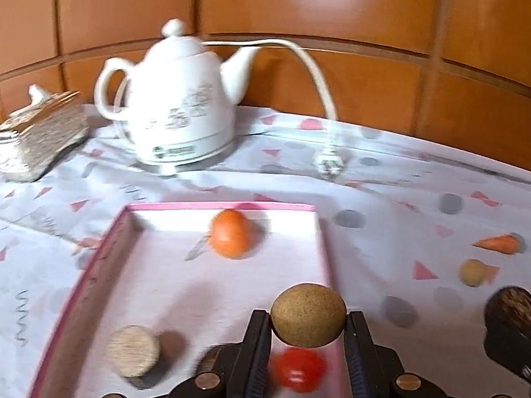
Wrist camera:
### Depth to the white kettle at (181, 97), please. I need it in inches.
~13.2in

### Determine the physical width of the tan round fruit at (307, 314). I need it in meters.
~0.028m

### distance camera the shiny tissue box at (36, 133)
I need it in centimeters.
~35.3cm

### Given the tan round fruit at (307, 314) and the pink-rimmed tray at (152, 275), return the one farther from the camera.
The pink-rimmed tray

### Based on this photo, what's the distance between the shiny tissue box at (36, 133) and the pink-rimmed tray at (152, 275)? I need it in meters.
~0.366m

